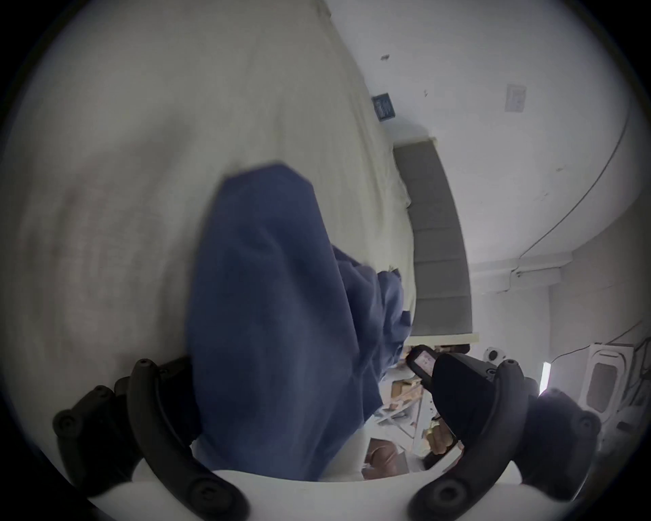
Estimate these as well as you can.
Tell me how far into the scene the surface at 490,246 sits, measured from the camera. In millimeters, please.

It's 2213 mm away.

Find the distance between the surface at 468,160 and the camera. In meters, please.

The depth is 1.107 m.

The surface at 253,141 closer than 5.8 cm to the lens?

no

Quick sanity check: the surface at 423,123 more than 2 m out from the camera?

no

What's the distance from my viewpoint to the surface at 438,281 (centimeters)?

That's 74.2 cm.

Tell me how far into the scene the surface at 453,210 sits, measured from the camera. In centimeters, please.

Maybe 78.9 cm.

